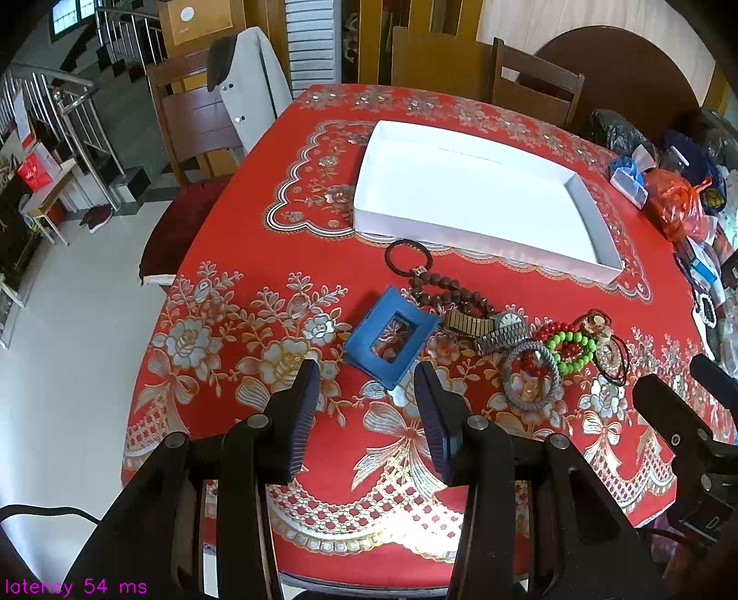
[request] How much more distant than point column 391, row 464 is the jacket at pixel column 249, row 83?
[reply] 42.5 cm.
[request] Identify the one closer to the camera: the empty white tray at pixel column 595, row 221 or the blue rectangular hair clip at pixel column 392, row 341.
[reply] The closer one is the blue rectangular hair clip.
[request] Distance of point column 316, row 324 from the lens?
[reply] It's about 23.5 cm away.
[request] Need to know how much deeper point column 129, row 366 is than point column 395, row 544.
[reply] I'd say 78.1 cm.
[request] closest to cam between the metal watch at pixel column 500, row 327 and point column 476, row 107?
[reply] The metal watch at pixel column 500, row 327, by the look of it.
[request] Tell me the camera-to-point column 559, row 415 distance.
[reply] About 19.8 cm.
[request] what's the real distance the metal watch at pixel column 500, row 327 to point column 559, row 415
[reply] 10.2 cm
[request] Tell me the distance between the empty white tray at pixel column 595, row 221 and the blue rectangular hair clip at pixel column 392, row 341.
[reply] The distance is about 35.3 cm.
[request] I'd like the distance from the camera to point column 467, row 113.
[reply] Around 47.3 cm.
